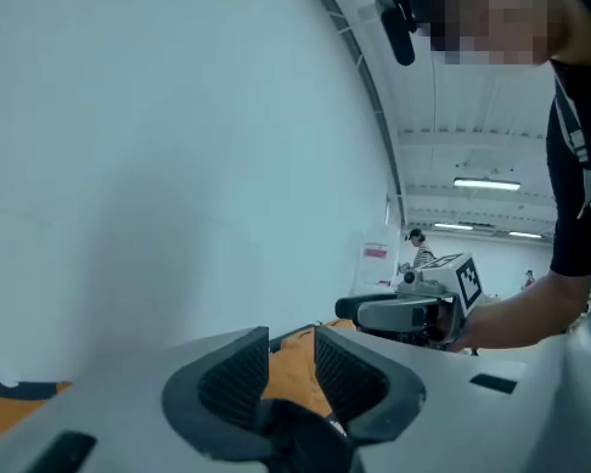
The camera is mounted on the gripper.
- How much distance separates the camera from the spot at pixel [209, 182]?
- 38.8 cm.
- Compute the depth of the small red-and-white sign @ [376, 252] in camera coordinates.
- 121.6 cm.
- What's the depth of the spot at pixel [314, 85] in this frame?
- 72.1 cm.
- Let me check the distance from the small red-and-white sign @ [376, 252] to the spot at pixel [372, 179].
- 81.8 cm.
